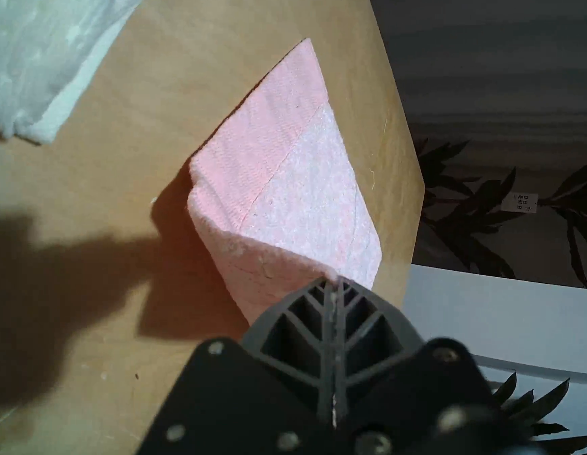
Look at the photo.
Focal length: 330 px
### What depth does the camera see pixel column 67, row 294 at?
5.7 inches

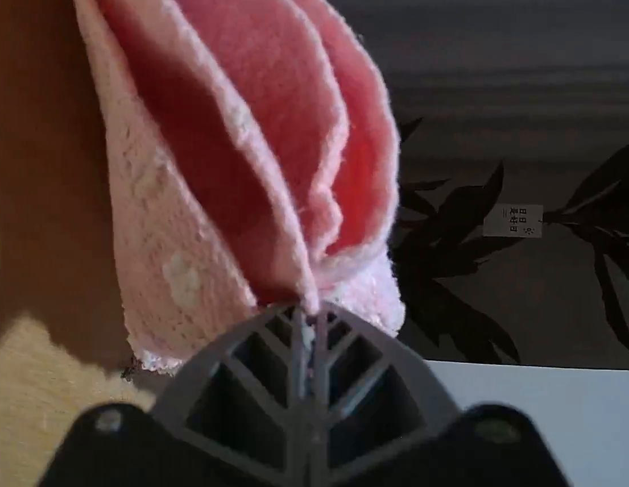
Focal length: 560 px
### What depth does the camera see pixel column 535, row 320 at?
49.1 inches

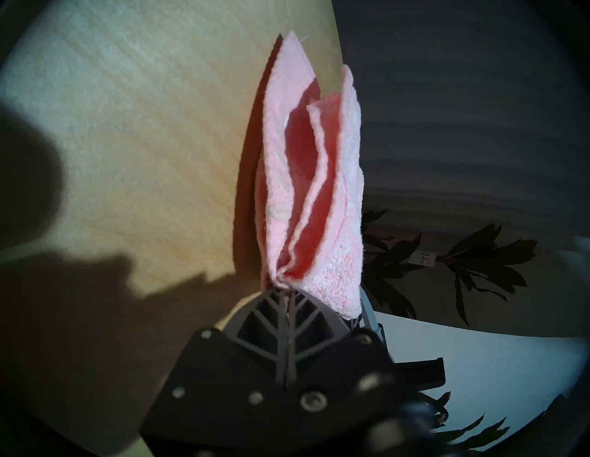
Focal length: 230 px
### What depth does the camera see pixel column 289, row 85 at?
5.2 inches

